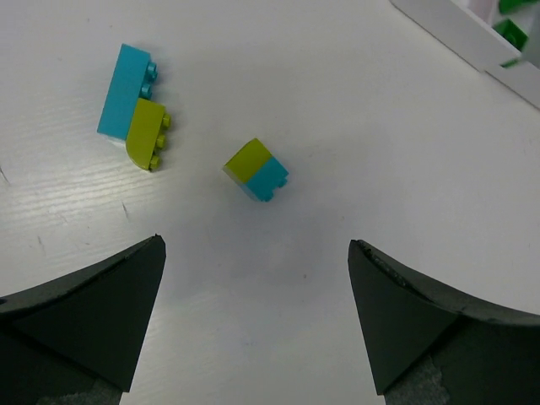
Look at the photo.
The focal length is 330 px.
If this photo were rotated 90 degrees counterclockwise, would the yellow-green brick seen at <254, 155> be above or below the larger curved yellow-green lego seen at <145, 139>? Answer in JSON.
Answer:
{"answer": "above"}
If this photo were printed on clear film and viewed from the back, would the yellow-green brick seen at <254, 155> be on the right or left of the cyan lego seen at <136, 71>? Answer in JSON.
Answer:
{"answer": "left"}
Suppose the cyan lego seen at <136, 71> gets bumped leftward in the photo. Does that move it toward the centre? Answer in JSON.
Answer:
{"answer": "no"}
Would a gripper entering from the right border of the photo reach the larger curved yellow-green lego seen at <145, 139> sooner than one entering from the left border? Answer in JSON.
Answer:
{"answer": "no"}
